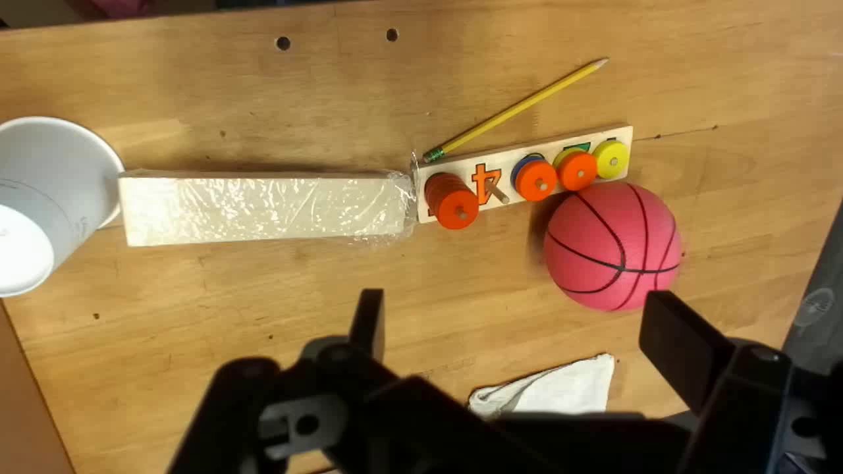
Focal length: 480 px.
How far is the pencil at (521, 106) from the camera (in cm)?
41.4
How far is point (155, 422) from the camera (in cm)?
46.9
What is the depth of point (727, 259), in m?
0.598
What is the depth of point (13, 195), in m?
0.258
